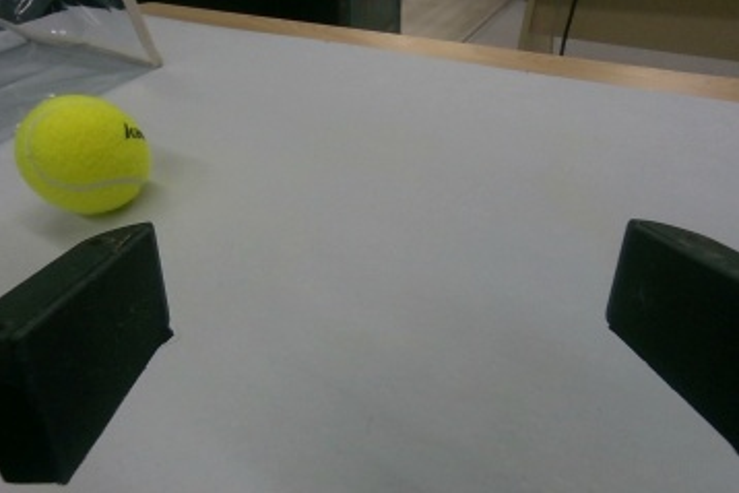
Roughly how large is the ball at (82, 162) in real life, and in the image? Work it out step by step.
Physical span ≈ 6.4 cm
Endpoints: (82, 95), (82, 213)
Span in pixels = 213 - 95 = 118 px
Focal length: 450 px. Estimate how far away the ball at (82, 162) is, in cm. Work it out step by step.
Depth = focal length * physical span / span in pixels = 450 * 6.4 / 118 = 24.4 cm
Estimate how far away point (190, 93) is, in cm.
38.8
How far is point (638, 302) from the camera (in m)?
0.082
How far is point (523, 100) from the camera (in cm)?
34.4
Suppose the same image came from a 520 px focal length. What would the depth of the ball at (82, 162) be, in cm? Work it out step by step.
Depth = focal length * physical span / span in pixels = 520 * 6.4 / 118 = 28.2 cm
